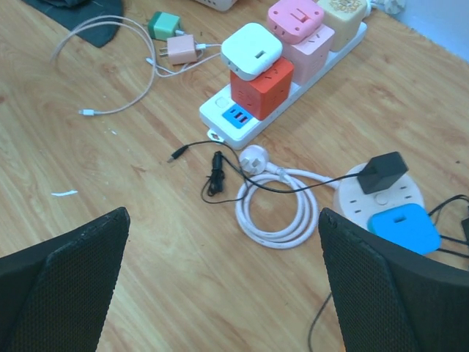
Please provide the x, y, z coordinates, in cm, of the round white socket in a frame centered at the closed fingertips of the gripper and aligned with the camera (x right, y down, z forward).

(18.6, 0.8, 22.6)

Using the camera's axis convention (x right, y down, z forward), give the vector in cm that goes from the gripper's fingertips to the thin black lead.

(-2.0, -1.2, 25.8)

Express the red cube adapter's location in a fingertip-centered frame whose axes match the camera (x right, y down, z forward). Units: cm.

(3.7, -12.1, 22.4)

